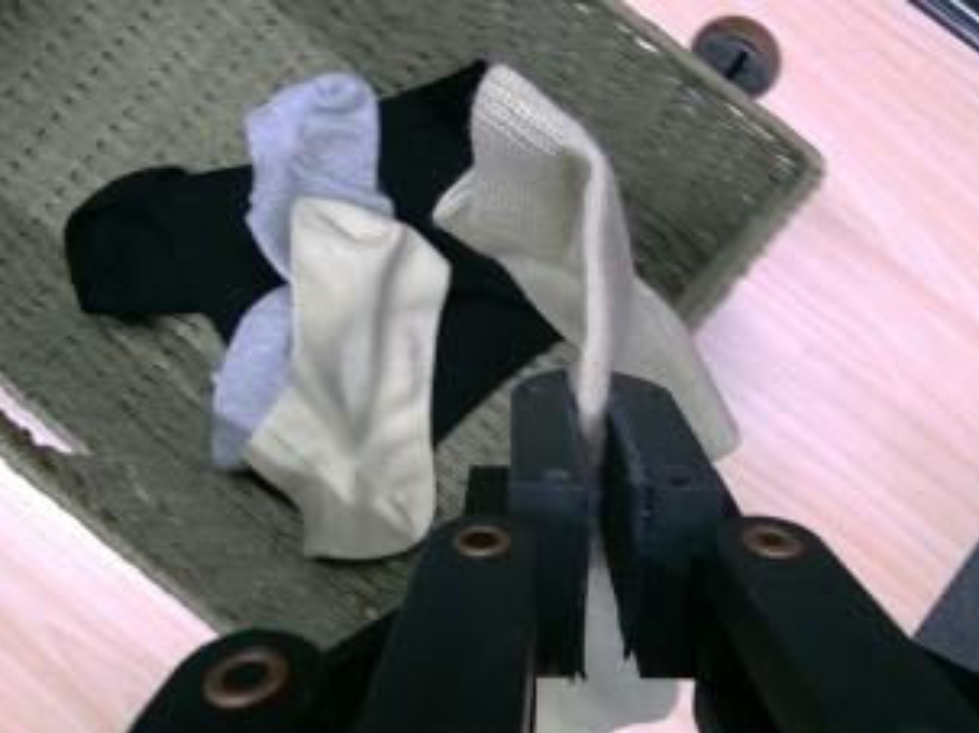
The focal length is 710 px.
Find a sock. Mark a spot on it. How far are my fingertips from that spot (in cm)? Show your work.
Where the fingertips would meet: at (577, 428), depth ≈ 11.2 cm
Sock: at (340, 447), depth ≈ 32.8 cm
Forward = object depth − fingertip depth = 32.8 − 11.2 = 21.6 cm
Right of the fingertips ≈ -9.3 cm
Down from the fingertips ≈ 2.2 cm
Distance = √(forward² + right² + down²) = √(21.6² + (-9.3)² + 2.2²) = 23.6 cm
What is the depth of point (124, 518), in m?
0.248
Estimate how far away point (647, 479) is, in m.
0.079
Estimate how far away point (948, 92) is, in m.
0.371
